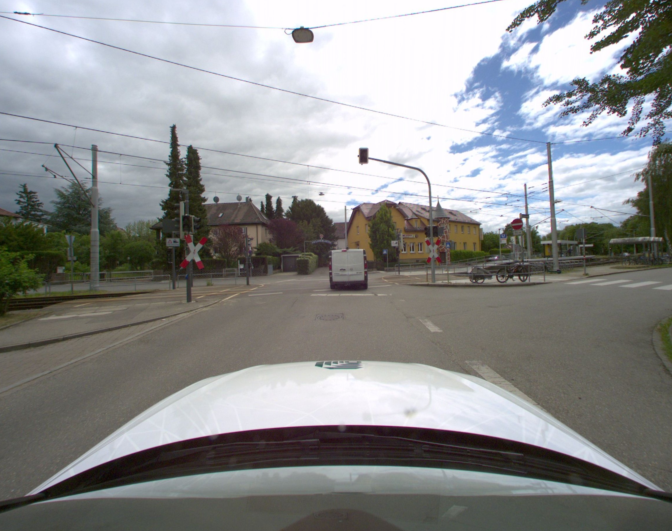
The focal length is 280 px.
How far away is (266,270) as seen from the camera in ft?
108

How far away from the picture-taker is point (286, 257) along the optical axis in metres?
39.5

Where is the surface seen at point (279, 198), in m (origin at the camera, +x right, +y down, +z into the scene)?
(-13.94, -16.27, 68.52)

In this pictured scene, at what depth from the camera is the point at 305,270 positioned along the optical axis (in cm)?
3439

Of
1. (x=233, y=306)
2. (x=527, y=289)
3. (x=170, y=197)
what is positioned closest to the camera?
(x=233, y=306)

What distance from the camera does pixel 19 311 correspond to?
897 cm

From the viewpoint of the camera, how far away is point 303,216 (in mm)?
51301

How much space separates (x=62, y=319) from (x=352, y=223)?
4237 cm

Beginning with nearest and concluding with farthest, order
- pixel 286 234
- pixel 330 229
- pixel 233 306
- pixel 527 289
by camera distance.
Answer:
1. pixel 233 306
2. pixel 527 289
3. pixel 286 234
4. pixel 330 229

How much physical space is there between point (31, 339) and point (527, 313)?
11.4 m

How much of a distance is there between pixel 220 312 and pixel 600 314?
32.9 feet

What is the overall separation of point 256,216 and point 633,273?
138 feet

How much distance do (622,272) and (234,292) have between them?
2568 cm

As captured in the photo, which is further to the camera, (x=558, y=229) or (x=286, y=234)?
(x=286, y=234)

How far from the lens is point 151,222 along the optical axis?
5140 centimetres

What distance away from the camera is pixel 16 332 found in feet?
21.9

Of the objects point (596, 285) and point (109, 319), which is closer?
point (109, 319)

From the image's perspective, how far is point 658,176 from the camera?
3388 cm

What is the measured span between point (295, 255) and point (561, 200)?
2912cm

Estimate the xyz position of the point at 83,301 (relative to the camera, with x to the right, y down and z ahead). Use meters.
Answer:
(-9.89, 1.39, 11.09)

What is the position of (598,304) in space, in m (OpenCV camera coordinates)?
(7.61, 1.12, 8.32)

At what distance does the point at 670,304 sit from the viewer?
26.4 ft

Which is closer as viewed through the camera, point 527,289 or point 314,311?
point 314,311
